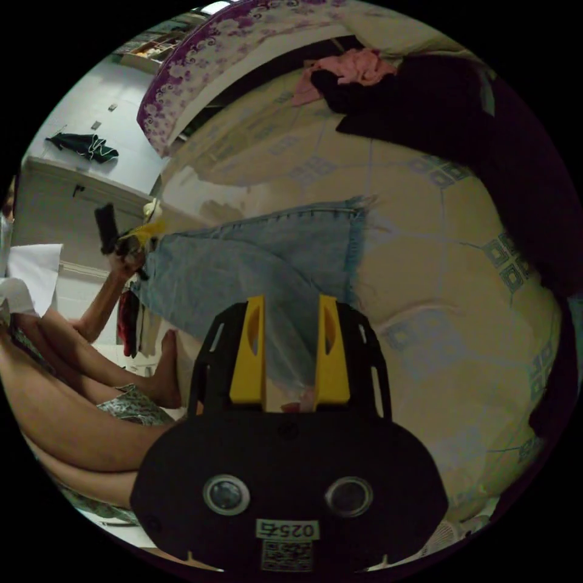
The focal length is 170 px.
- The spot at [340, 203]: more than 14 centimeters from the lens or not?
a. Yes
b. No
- a. Yes
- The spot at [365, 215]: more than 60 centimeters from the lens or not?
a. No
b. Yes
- a. No
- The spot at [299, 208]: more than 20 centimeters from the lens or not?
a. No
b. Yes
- b. Yes
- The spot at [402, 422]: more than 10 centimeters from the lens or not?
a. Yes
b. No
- a. Yes
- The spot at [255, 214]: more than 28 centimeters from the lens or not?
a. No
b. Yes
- b. Yes
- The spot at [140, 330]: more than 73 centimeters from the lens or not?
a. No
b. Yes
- b. Yes
